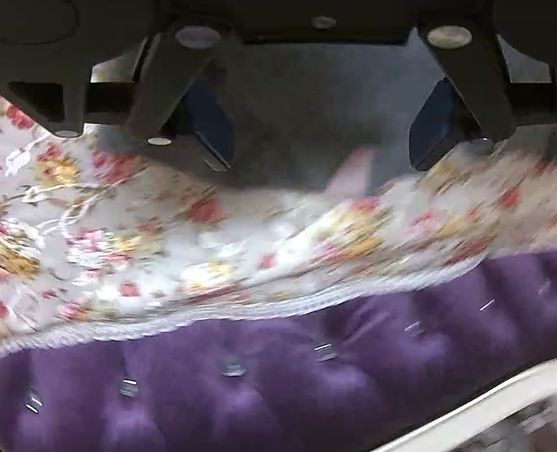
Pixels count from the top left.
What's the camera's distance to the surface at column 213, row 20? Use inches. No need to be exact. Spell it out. two inches
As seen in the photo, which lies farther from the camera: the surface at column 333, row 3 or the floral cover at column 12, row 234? the floral cover at column 12, row 234
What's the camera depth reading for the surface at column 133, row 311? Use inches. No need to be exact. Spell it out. twelve inches
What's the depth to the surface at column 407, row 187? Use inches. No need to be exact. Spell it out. eleven inches
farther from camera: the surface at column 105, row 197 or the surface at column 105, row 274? the surface at column 105, row 274
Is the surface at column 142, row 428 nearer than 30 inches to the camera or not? yes
